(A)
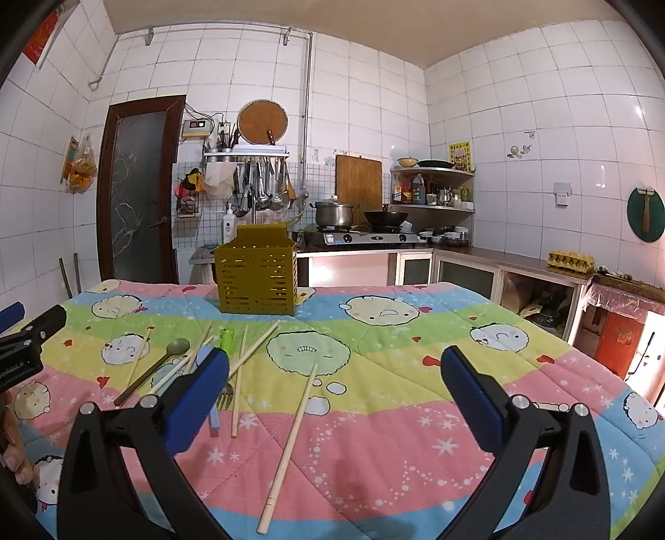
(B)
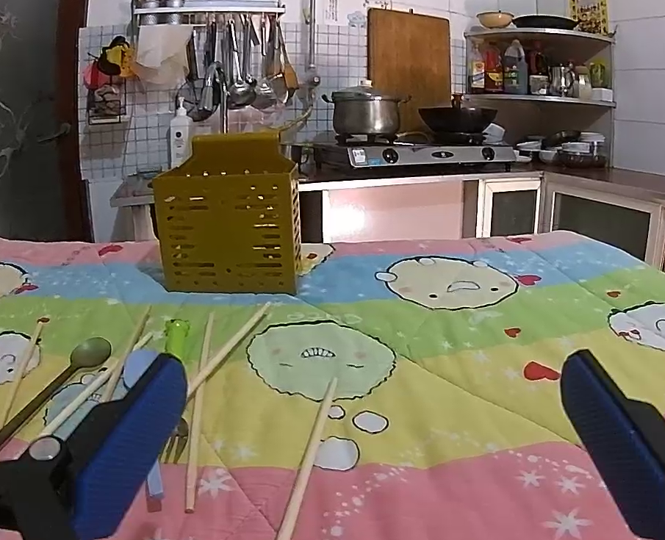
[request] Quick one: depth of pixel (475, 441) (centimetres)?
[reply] 24
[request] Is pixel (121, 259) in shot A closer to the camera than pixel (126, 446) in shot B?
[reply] no
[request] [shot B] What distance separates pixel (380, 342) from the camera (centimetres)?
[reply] 37
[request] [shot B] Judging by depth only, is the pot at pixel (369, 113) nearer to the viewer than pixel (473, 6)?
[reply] yes
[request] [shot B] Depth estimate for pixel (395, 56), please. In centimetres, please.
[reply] 185
